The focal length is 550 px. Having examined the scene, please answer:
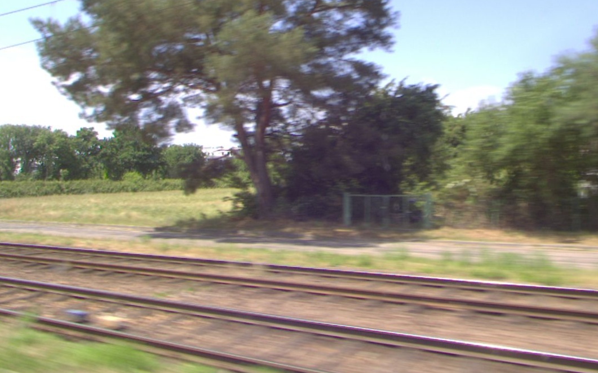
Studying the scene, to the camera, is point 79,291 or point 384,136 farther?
point 384,136

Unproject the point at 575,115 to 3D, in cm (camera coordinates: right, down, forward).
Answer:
(719, -178, 1387)

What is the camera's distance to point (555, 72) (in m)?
16.3

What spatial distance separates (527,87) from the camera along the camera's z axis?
1749 cm

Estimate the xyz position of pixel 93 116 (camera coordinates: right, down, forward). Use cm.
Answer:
(-863, -283, 2407)

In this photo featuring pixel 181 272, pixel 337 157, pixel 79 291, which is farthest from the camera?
pixel 337 157

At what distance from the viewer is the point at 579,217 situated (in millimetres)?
17026

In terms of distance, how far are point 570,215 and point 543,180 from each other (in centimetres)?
148

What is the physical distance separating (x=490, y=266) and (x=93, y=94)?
16.4 m

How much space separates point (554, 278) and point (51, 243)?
1485cm

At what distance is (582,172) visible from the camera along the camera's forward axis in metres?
16.3

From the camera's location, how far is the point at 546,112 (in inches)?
634

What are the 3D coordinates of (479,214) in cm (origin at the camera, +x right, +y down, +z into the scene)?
(646, 96, 1932)

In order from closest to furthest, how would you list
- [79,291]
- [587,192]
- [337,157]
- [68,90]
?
[79,291] → [587,192] → [68,90] → [337,157]

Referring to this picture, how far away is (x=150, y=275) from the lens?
38.5 ft

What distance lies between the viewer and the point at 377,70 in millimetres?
22180

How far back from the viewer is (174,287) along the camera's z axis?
1044 cm

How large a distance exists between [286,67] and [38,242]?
31.5 ft

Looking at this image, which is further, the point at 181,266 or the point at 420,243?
the point at 420,243

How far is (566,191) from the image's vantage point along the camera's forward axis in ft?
57.6

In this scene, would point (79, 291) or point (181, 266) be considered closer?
point (79, 291)

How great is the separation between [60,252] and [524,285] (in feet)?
40.8

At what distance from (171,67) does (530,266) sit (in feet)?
53.1
